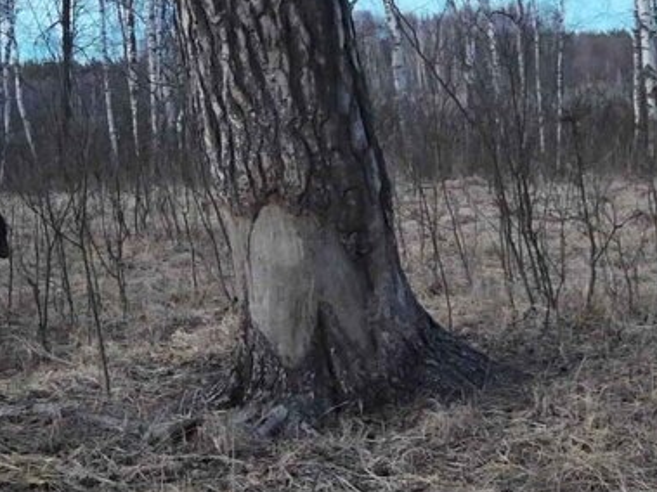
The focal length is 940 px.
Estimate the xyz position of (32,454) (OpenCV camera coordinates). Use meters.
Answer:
(-1.04, 0.73, 3.41)

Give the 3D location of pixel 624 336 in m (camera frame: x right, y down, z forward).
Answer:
(1.42, 0.43, 4.46)

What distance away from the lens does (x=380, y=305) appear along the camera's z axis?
11.7 ft

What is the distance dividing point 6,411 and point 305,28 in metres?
1.96

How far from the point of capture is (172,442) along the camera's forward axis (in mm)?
3477

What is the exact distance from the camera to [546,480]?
3037 mm

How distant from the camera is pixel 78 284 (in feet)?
23.4

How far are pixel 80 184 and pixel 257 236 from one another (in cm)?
193

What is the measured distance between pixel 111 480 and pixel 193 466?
0.88 feet

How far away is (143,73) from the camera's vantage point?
64.7ft

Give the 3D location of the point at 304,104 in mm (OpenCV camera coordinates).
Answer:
(-86, -509, 3366)

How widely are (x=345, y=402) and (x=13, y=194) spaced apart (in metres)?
8.80

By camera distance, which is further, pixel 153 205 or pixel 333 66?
pixel 153 205

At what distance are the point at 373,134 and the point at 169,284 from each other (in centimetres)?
364

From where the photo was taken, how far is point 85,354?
4.86 metres

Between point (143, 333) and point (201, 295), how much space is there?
103cm

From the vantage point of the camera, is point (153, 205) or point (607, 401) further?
point (153, 205)

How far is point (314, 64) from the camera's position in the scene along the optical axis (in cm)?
338

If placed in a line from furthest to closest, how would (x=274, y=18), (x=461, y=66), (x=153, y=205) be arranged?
(x=153, y=205)
(x=461, y=66)
(x=274, y=18)

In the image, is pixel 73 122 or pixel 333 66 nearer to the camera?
pixel 333 66

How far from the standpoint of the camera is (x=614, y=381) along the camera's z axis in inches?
148

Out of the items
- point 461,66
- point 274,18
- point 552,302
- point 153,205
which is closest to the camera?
point 274,18

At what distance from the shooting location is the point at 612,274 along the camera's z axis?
6016mm
